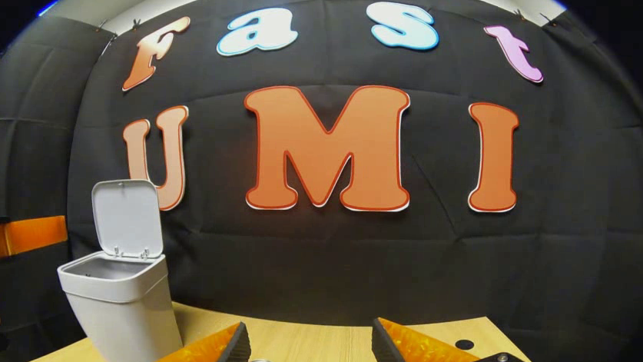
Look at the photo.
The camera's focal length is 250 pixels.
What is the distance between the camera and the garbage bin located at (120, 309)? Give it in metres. About 0.273m.
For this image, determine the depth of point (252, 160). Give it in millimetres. About 584mm.
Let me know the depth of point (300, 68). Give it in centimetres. About 56.4cm.
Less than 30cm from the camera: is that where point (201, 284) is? No.
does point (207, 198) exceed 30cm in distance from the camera Yes.
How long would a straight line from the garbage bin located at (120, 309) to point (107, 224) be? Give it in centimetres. About 30.7cm.
